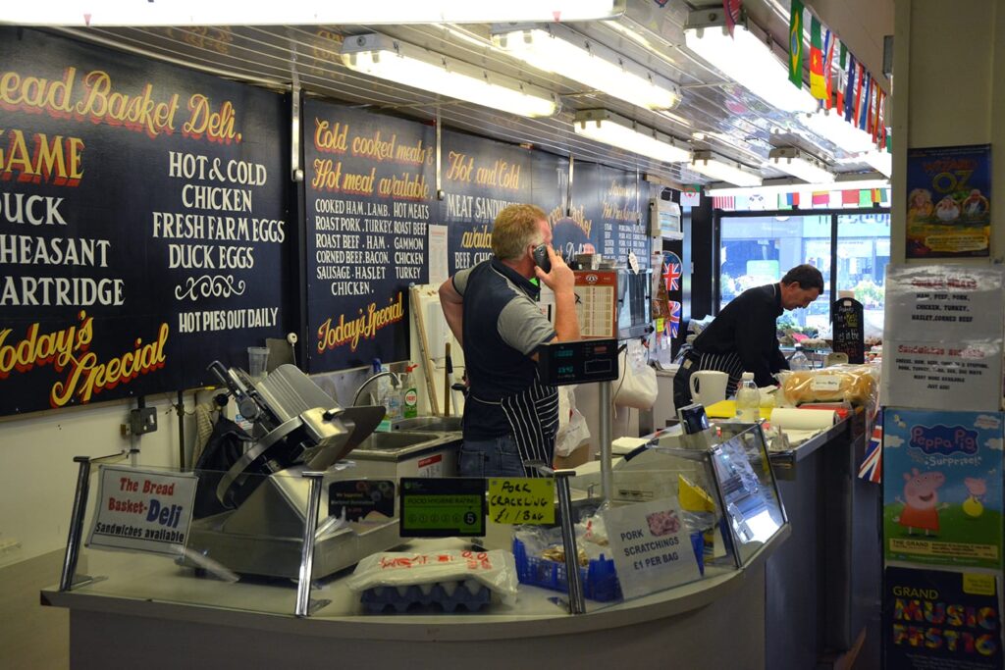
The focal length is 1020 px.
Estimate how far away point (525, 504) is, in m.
2.512
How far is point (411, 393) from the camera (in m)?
6.320
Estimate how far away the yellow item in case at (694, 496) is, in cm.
278.9
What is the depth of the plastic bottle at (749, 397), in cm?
454.3
